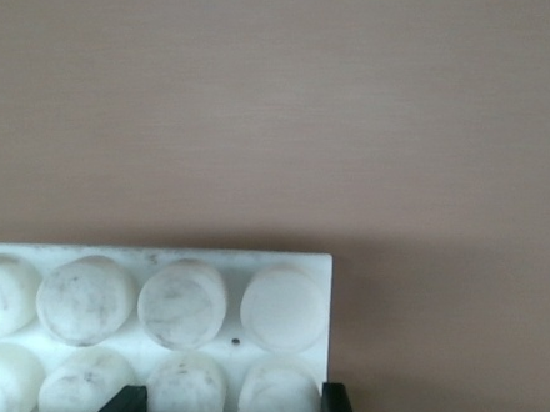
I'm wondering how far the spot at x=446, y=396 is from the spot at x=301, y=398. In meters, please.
0.059 m

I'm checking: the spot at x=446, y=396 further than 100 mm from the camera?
Yes

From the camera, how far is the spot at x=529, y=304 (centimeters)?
16.5 cm

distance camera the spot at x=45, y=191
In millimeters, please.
164 mm

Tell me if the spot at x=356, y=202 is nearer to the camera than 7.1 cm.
No

